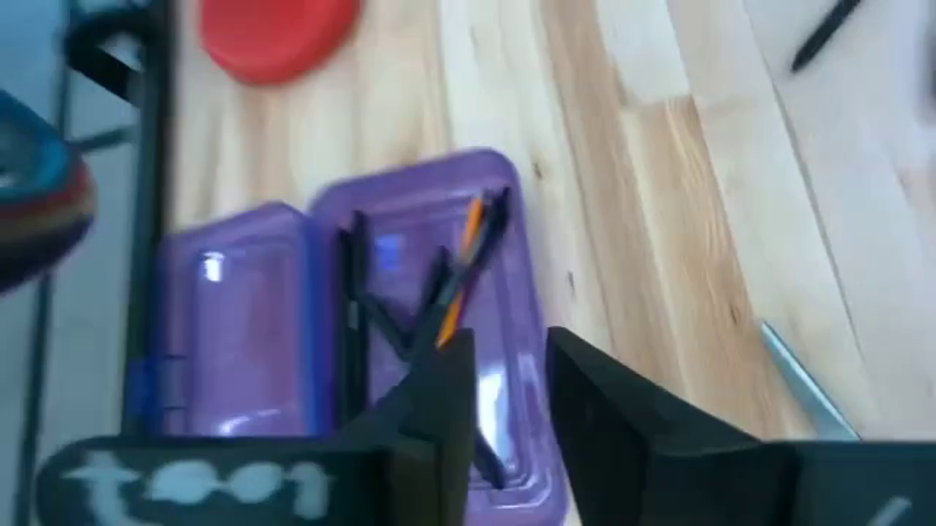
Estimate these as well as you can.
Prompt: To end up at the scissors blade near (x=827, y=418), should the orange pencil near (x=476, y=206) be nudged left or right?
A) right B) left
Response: A)

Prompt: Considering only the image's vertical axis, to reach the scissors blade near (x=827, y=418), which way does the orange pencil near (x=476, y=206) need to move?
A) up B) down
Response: B)

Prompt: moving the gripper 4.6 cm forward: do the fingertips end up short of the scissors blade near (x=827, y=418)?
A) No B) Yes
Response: B)

